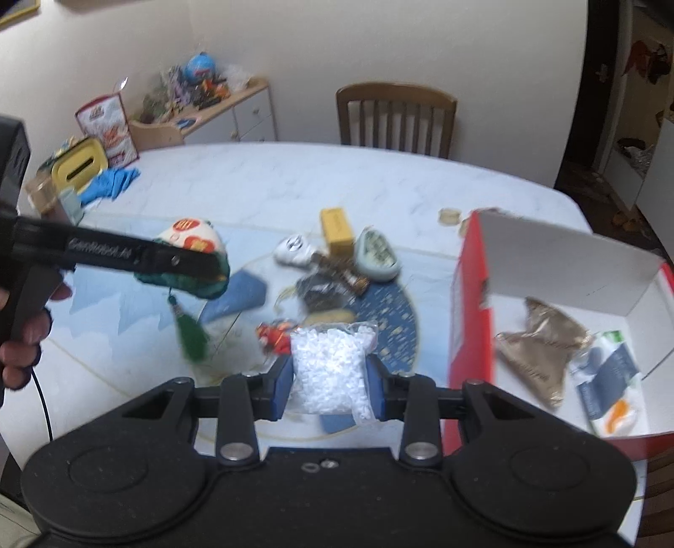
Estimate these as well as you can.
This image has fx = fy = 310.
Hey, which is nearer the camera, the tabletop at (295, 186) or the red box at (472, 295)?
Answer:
the red box
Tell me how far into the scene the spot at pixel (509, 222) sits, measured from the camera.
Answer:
27.0 centimeters
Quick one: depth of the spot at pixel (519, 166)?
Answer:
110.3 centimeters
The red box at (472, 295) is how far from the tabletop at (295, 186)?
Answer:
39.0 centimeters
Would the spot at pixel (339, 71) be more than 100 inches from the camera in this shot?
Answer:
no
